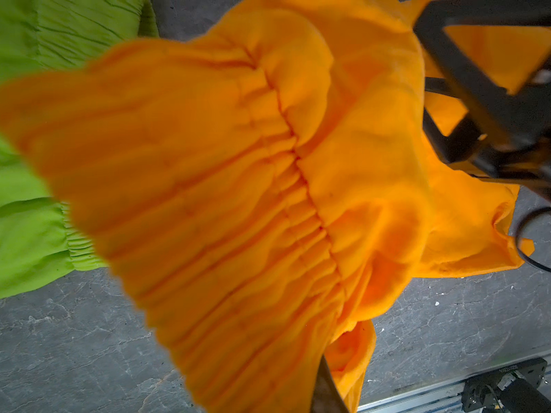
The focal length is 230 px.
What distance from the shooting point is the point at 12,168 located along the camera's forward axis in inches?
6.00

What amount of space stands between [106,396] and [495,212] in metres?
0.494

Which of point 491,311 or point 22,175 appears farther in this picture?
point 491,311

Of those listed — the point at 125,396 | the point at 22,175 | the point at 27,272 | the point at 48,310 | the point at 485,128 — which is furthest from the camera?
the point at 125,396

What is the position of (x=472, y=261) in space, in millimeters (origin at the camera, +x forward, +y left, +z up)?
(274, -240, -62)

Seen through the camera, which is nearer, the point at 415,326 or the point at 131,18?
the point at 131,18

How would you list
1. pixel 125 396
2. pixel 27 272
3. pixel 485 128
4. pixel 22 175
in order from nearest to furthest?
pixel 485 128 < pixel 22 175 < pixel 27 272 < pixel 125 396

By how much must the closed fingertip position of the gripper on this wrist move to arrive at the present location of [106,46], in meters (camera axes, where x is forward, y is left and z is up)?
(0.048, 0.107, 0.140)

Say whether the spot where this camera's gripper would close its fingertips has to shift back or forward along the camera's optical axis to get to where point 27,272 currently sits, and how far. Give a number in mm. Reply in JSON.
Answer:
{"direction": "forward", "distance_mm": 86}

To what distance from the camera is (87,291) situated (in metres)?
0.250

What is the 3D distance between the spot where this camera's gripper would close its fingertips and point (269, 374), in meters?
0.029

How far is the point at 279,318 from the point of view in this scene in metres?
0.080

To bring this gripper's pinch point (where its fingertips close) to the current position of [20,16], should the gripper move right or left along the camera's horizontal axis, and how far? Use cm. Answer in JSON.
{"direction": "left", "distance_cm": 14.0}

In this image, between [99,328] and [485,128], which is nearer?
[485,128]

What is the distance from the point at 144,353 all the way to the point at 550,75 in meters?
0.392

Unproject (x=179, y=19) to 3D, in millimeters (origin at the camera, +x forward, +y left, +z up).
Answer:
(199, 83, 153)

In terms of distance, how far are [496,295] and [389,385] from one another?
23.5 cm

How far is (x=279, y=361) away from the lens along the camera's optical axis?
0.071 meters

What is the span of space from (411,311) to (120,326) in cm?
39.5

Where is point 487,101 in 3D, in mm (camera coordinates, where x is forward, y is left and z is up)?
(101, -97, 45)

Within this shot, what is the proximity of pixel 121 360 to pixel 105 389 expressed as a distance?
40 mm

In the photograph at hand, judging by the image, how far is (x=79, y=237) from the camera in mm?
179

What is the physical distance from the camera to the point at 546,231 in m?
0.374

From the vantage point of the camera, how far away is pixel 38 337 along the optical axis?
0.254 meters

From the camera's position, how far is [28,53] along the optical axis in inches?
5.20

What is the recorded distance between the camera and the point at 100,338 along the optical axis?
26.7 cm

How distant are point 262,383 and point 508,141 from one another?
0.436 feet
